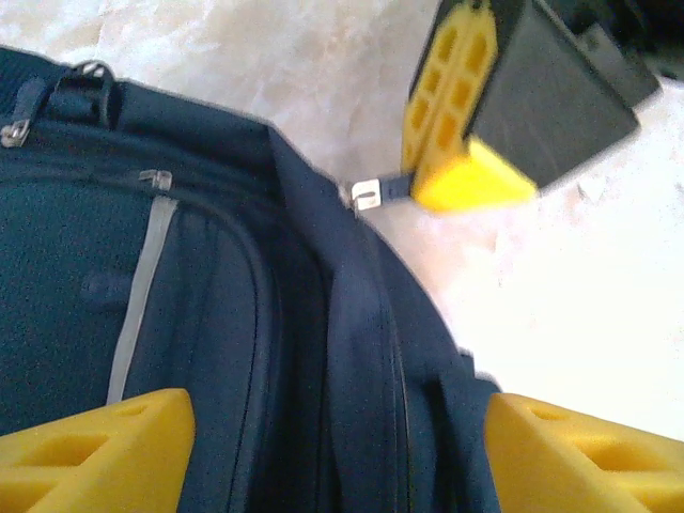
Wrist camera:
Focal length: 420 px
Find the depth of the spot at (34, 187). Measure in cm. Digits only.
17
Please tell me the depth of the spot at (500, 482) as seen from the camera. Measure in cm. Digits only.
9
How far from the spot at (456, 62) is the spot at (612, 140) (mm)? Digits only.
53
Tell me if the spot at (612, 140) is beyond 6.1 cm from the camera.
yes
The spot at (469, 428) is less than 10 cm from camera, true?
no
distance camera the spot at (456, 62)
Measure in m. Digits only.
0.13
